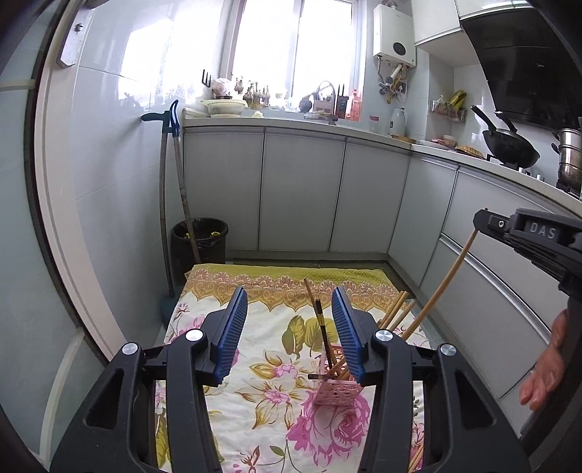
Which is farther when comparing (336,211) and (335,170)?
(336,211)

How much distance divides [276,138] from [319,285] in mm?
721

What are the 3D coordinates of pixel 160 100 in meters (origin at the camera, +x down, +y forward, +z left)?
(-0.513, 0.612, 0.487)

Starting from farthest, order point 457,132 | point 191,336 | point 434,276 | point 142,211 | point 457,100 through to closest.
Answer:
1. point 457,132
2. point 457,100
3. point 434,276
4. point 142,211
5. point 191,336

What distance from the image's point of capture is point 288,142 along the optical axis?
100.1cm

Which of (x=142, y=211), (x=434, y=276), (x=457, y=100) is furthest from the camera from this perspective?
(x=457, y=100)

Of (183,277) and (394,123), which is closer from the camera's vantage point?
(183,277)

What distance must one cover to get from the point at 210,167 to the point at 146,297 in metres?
0.67

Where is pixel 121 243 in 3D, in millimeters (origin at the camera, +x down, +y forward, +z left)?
(17, 508, 486)

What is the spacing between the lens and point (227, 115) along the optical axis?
107.9 cm

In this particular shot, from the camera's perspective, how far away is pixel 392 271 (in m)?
1.31

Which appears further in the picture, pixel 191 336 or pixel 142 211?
pixel 142 211

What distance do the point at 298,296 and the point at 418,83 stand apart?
68.50 inches

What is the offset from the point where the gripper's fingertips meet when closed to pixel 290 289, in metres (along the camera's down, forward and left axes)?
(0.102, 0.456, 0.001)

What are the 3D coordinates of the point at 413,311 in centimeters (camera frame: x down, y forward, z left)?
(37.3, 97.8, -62.5)

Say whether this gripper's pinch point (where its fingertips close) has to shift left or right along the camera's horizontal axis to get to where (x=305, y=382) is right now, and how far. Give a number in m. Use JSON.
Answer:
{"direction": "right", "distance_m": 0.027}

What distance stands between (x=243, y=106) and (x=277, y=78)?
57.9cm

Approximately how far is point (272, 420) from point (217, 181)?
1.01 m

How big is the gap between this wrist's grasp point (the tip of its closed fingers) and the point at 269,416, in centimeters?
30.2

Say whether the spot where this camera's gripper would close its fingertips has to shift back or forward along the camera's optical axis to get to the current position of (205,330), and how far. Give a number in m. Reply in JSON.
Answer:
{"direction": "back", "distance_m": 0.049}

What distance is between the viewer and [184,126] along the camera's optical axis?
88.5 cm

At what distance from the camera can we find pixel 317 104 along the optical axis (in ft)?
4.61

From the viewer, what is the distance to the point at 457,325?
705mm

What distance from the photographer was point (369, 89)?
1364 mm

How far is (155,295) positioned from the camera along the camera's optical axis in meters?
0.72

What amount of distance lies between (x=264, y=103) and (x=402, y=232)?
1.28 m

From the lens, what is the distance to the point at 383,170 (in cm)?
110.7
